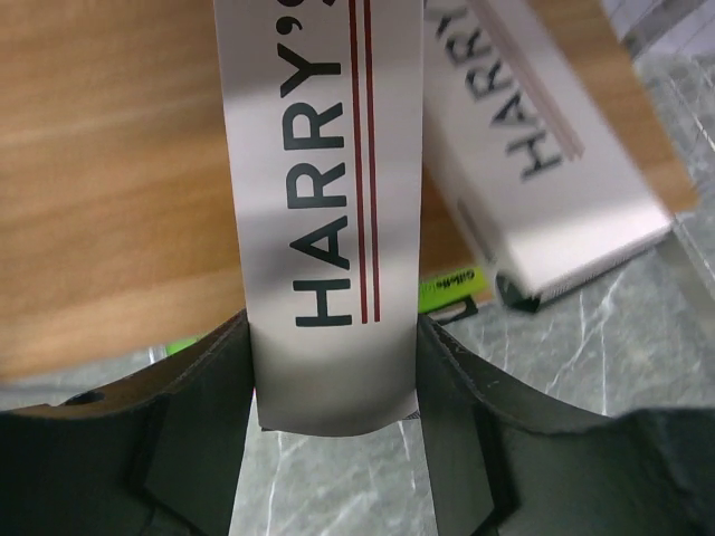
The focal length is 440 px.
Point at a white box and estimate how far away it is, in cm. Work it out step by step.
Location: (552, 206)
Edge pixels: (435, 181), (588, 96)
Apparent size = √((588 − 435)² + (181 − 96)²) = 175 px
Physical size ≈ 6.1 cm
Distance from the camera = focal length × physical size ÷ apparent size = 440 × 6.1 ÷ 175 = 15.3 cm
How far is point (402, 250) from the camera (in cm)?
12.3
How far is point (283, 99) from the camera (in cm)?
11.0
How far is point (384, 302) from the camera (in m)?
0.127
